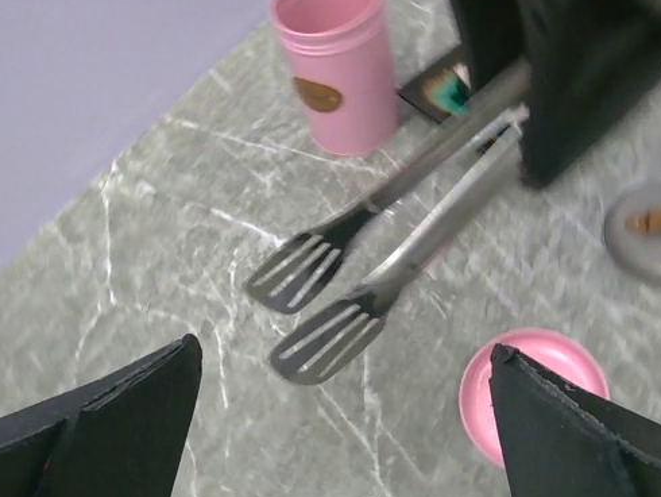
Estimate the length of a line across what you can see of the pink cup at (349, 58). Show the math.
Actual span ≈ 10.1 cm
Endpoints: (291, 65), (392, 53)
Apparent span = √((392 − 291)² + (65 − 53)²) = 102 px
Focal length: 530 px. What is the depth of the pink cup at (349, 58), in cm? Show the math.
Depth = focal length × actual span / apparent span = 530 × 10.1 / 102 = 52.5 cm
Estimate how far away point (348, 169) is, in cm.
58.1
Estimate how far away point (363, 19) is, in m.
0.458
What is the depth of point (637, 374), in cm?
43.4
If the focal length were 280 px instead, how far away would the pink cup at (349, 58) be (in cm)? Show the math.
Depth = focal length × actual span / apparent span = 280 × 10.1 / 102 = 27.7 cm
